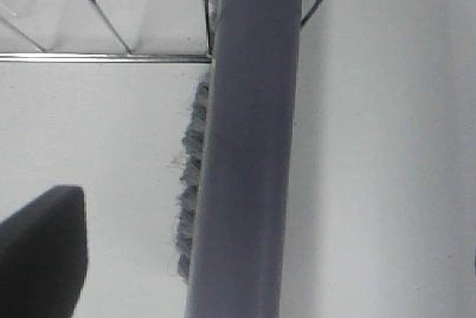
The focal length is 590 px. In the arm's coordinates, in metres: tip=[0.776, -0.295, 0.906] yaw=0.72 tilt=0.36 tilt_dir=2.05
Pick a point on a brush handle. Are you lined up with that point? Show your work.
Brush handle: pixel (233, 282)
Where the gripper would land: (257, 164)
Gap right in the picture ≈ -0.008 m
Gap up in the picture ≈ -0.036 m
Picture right, in the arm's axes = (cos(yaw), sin(yaw)) = (cos(0.72), sin(0.72)) = (0.752, 0.659)
Picture up, in the arm's axes = (-sin(yaw), cos(yaw)) = (-0.659, 0.752)
Move = gap right · picture right + gap up · picture up = -0.008 · (0.752, 0.659) + (-0.036) · (-0.659, 0.752) = (0.018, -0.032) m
Goal = tip + move = (0.776, -0.295) + (0.018, -0.032) = (0.794, -0.327) m
Distance to move = √(0.018² + (-0.032)²) = 0.037 m
Lined up (within 0.02 m)? 0.037 ≥ 0.02, so no
